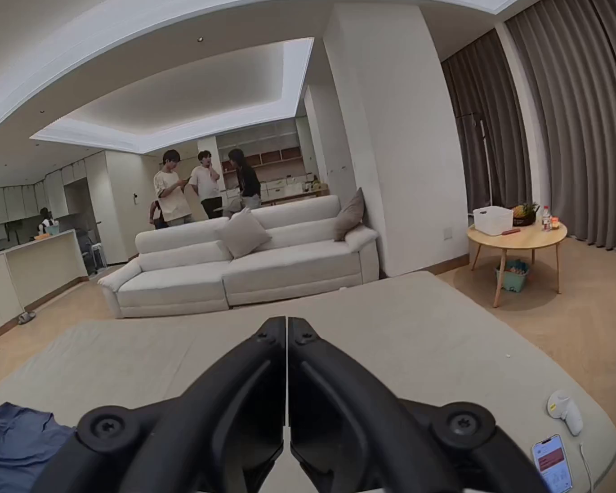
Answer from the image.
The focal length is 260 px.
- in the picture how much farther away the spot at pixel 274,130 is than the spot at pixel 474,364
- Roughly 4.87 metres.
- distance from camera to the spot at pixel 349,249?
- 2.07 metres or so.
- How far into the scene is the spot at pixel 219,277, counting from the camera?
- I'd say 2.06 metres.
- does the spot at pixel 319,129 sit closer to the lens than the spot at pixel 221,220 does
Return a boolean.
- False
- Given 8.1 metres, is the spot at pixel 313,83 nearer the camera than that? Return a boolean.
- True
